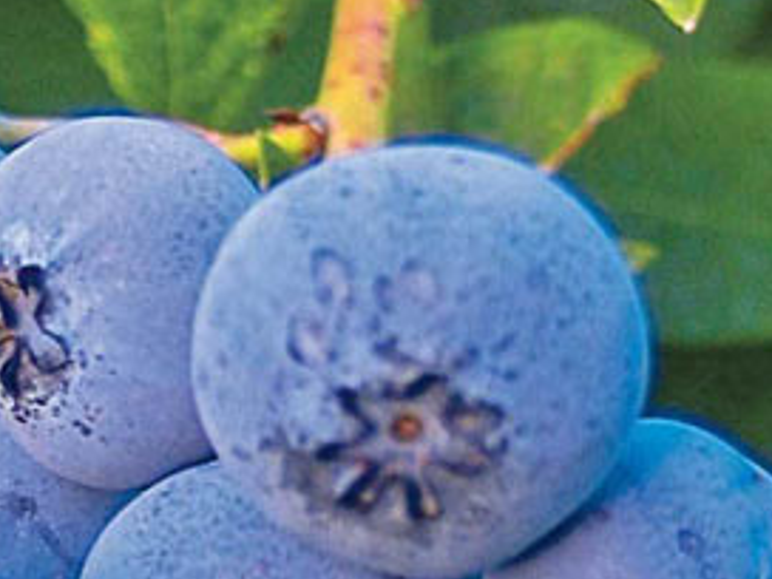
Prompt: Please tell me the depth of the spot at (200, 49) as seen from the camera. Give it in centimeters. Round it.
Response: Looks like 21 centimeters.

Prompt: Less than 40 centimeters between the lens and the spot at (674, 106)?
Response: yes

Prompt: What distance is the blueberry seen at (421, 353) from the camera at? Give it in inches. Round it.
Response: It's 6 inches away.

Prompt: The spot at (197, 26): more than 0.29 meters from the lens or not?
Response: no

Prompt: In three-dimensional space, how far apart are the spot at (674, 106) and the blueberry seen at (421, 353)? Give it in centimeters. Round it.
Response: approx 11 centimeters

